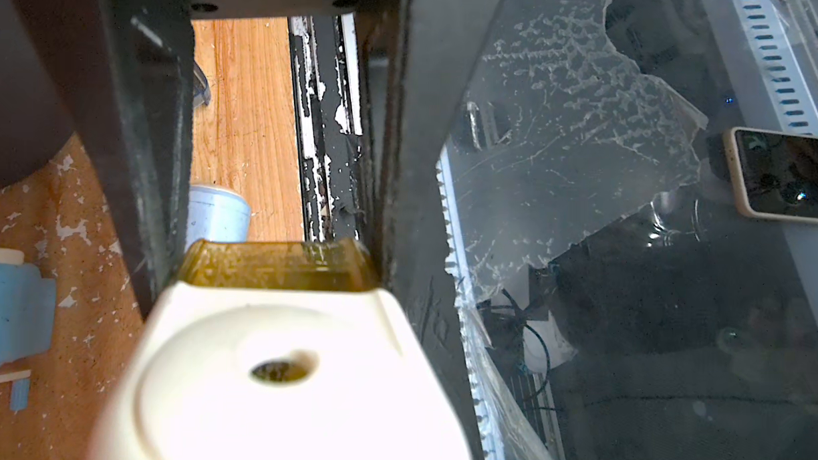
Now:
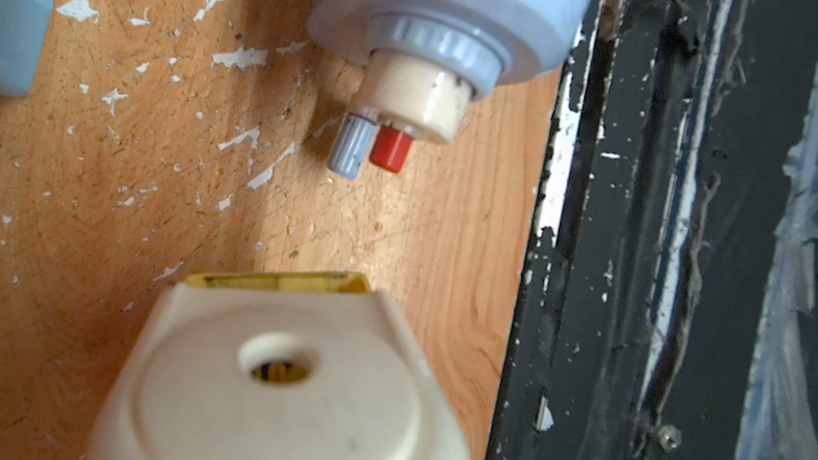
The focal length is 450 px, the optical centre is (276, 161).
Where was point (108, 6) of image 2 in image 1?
[81, 296]
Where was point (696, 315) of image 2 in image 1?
hidden
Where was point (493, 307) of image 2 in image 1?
hidden
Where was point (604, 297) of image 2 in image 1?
hidden
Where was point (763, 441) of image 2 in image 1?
[498, 436]
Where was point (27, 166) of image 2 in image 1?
[51, 385]
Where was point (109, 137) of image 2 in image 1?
[88, 359]
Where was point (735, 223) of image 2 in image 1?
[429, 309]
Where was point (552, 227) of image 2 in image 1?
hidden
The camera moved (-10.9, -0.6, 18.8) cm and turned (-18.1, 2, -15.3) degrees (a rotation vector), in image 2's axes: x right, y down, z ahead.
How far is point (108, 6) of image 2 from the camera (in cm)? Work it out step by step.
Match in image 1: (81, 296)
Lens distortion: small, but non-square pixels can throw off triangulation
Estimated depth: about 15.9 cm
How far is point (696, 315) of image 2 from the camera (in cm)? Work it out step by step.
Match in image 1: hidden, so can't triangulate
Estimated depth: about 19.6 cm
